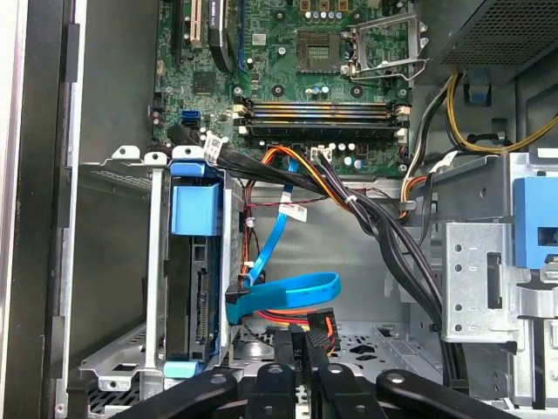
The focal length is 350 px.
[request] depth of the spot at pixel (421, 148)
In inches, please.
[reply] 12.6 in
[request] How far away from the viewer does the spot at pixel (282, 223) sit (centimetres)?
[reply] 27.1 cm
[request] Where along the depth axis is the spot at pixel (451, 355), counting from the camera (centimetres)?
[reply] 19.3 cm
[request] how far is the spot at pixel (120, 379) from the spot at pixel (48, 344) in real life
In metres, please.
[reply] 0.040 m
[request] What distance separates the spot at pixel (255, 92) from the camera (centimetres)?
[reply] 33.0 cm
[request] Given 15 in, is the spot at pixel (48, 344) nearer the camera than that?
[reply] yep
